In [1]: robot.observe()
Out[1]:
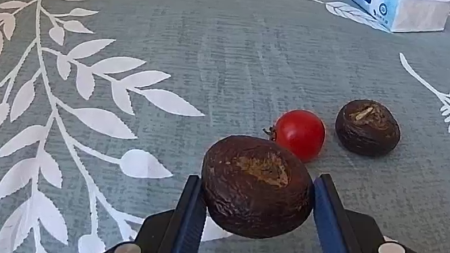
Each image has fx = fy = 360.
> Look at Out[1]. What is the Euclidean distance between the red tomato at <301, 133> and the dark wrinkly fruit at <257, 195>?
Approximately 3.2 inches.
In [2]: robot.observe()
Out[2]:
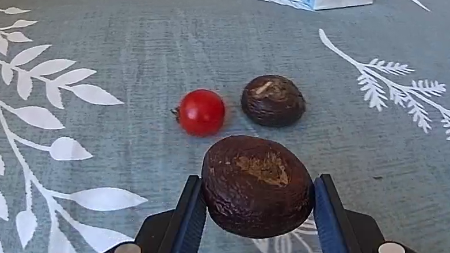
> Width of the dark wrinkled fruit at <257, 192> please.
That'd be about 1.5 inches.
